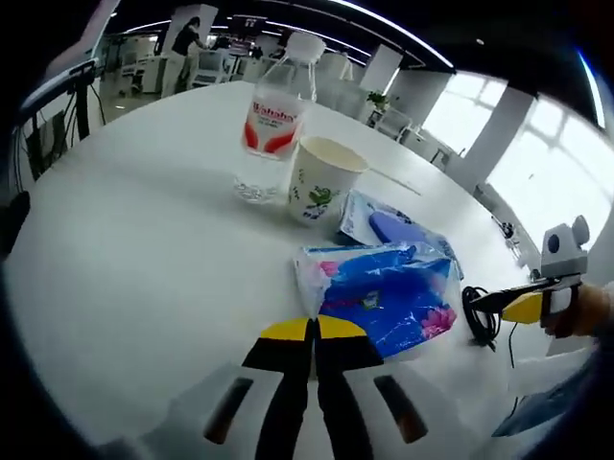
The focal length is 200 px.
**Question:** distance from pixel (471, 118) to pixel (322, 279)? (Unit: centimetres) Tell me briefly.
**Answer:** They're about 390.2 cm apart.

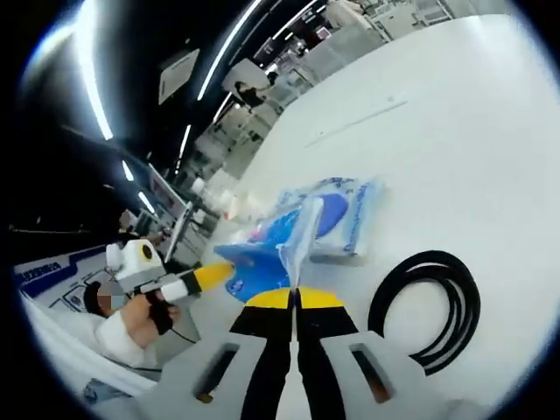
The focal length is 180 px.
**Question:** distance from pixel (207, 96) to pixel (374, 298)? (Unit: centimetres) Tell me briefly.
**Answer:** They're about 525.2 cm apart.

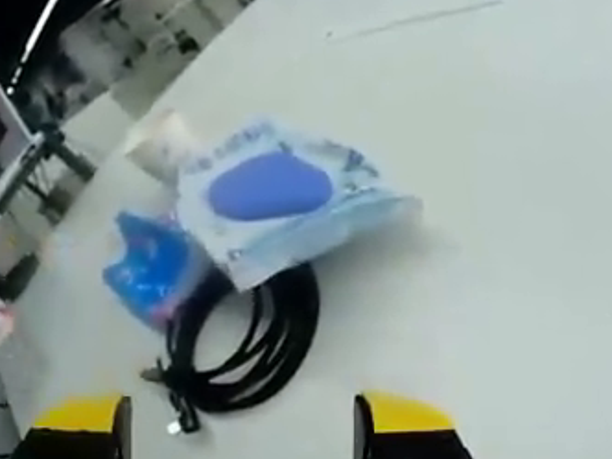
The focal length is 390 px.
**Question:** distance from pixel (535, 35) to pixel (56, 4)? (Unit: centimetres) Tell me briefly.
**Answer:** They're about 512.0 cm apart.

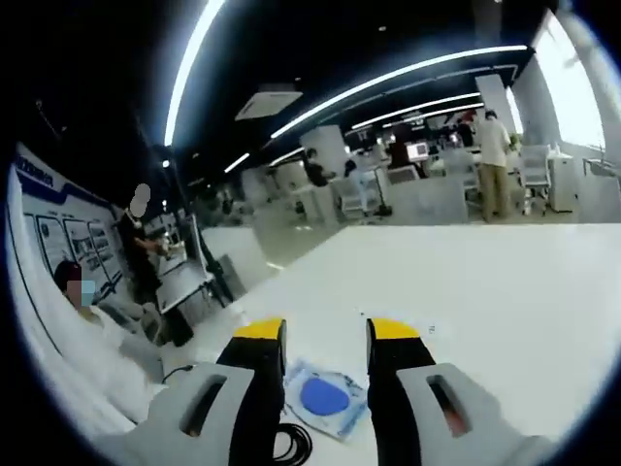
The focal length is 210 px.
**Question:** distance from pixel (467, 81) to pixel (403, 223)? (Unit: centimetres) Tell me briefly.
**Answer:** They're about 474.4 cm apart.

